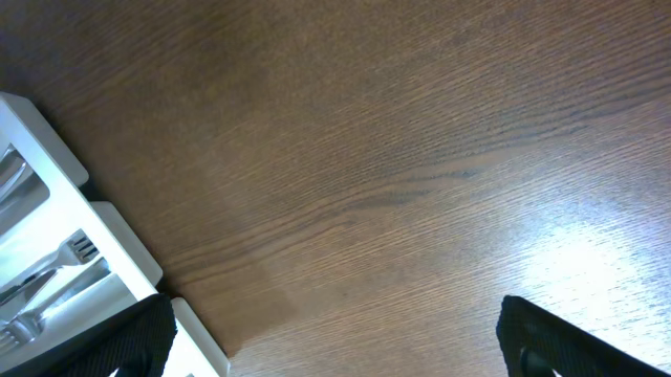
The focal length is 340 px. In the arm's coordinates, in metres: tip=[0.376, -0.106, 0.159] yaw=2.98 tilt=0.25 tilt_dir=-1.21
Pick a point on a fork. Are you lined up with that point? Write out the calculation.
Fork: pixel (24, 329)
Where the gripper would land: (361, 186)
Gap right in the picture ~ -0.323 m
Gap up in the picture ~ -0.151 m
Picture right, in the arm's axes = (cos(yaw), sin(yaw)) = (cos(2.98), sin(2.98)) = (-0.987, 0.161)
Picture up, in the arm's axes = (-sin(yaw), cos(yaw)) = (-0.161, -0.987)
Move = gap right * picture right + gap up * picture up = -0.323 * (-0.987, 0.161) + (-0.151) * (-0.161, -0.987) = (0.343, 0.097) m
New position = tip + move = (0.376, -0.106) + (0.343, 0.097) = (0.719, -0.009) m
Length of the move = sqrt(0.343**2 + 0.097**2) = 0.356 m
Lined up (within 0.02 m)? 0.356 >= 0.02, so no
